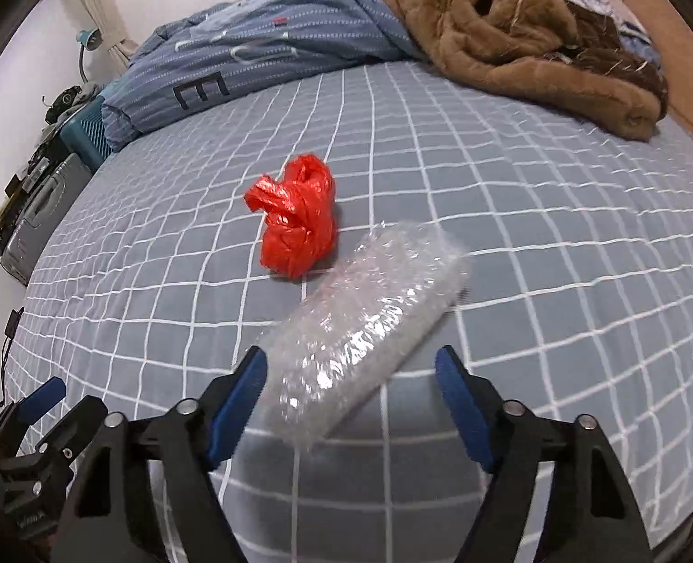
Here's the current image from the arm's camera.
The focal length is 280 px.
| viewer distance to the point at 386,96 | 15.4 inches. |
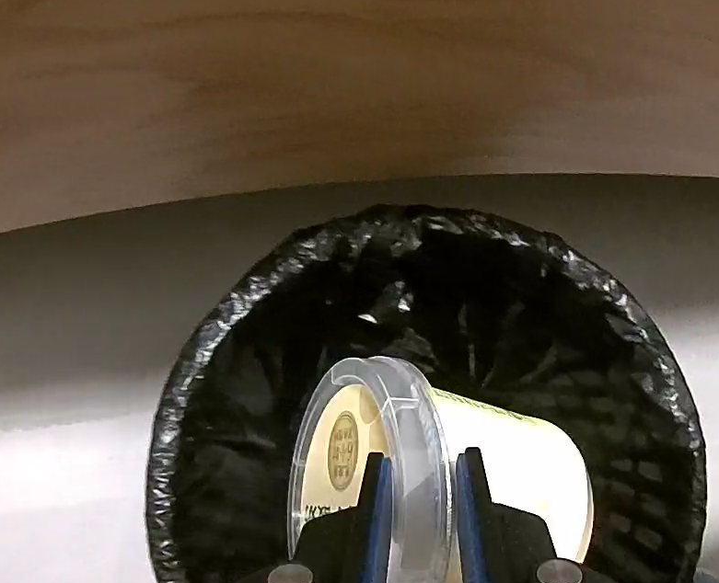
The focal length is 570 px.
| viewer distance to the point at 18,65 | 6.2 inches. |
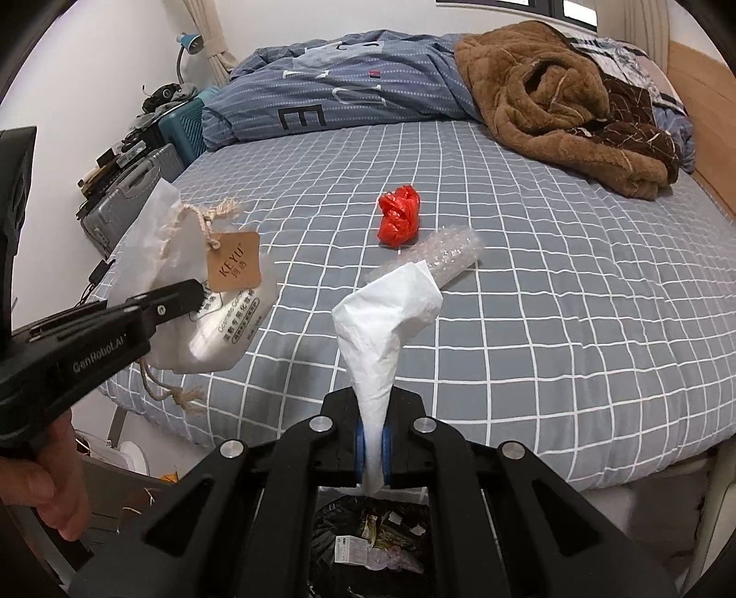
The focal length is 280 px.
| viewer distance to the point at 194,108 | 31.7 inches. |
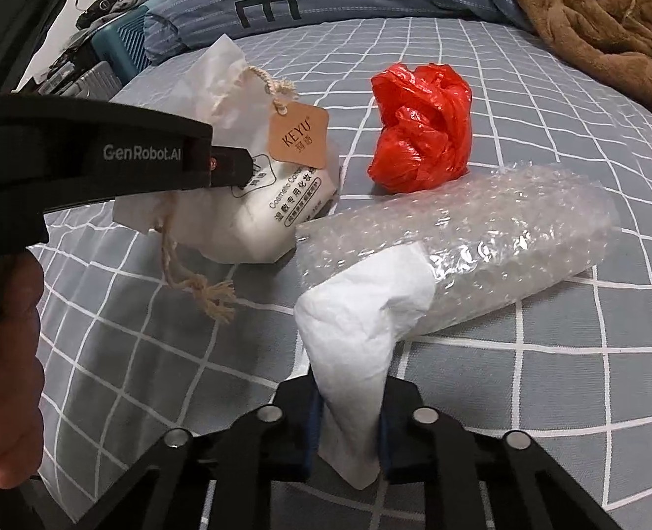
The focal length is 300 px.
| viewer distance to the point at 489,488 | 2.1 inches. |
